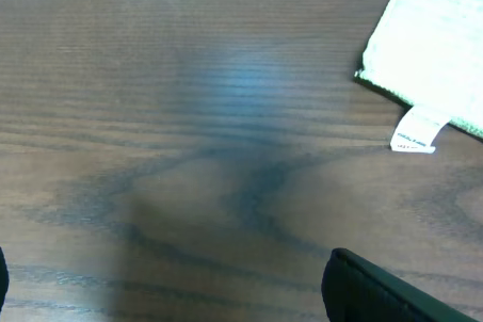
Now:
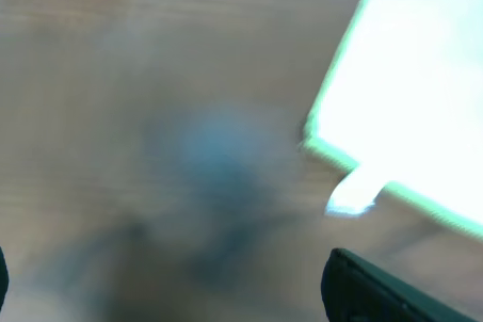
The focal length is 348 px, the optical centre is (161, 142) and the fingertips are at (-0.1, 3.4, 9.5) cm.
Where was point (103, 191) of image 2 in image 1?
[129, 127]
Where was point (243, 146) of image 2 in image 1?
[288, 76]
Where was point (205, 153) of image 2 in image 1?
[243, 84]
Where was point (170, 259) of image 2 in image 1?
[202, 196]
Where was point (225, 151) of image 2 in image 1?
[267, 82]
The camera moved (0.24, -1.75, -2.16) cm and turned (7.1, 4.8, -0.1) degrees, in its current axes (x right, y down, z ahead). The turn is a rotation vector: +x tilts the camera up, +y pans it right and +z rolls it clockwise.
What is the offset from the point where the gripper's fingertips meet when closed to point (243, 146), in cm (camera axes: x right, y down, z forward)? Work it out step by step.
Match in image 1: (288, 76)
Lens distortion: small
Without the rotation = (288, 76) rotated by (-7.1, -4.8, 0.1) degrees = (254, 121)
Shift in y = 121 - 146 = -25 px
Pixels from centre = 121 - 142 = -21 px
Depth = (focal length * move down - pixels from centre * move ahead) / shift = (348 * (-1.75) - (-21) * (-2.16)) / (-25) = (-609 - 45.36) / (-25) = -654.36 / (-25) = 26.2 cm
Right of the camera = (x - centre x) * depth / focal length = (243 - 161) * 26.2 / 348 = 6.2 cm
Down from the camera = (y - centre y) * depth / focal length = (146 - 142) * 26.2 / 348 = 0.3 cm
Offset = (right, down, depth) - fingertips = (6.2, 0.3, 26.2) - (-0.1, 3.4, 9.5) = (6.3, -3.1, 16.7) cm
Between the fingers? no
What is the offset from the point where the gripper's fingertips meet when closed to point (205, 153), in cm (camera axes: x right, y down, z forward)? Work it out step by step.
Match in image 1: (243, 84)
Lens distortion: small
Without the rotation = (243, 84) rotated by (-7.1, -4.8, 0.1) degrees = (212, 128)
Shift in y = 128 - 153 = -25 px
Pixels from centre = 128 - 142 = -14 px
Depth = (focal length * move down - pixels from centre * move ahead) / shift = (348 * (-1.75) - (-14) * (-2.16)) / (-25) = (-609 - 30.24) / (-25) = -639.24 / (-25) = 25.6 cm
Right of the camera = (x - centre x) * depth / focal length = (205 - 161) * 25.6 / 348 = 3.2 cm
Down from the camera = (y - centre y) * depth / focal length = (153 - 142) * 25.6 / 348 = 0.8 cm
Offset = (right, down, depth) - fingertips = (3.2, 0.8, 25.6) - (-0.1, 3.4, 9.5) = (3.3, -2.6, 16.1) cm
Between the fingers? no
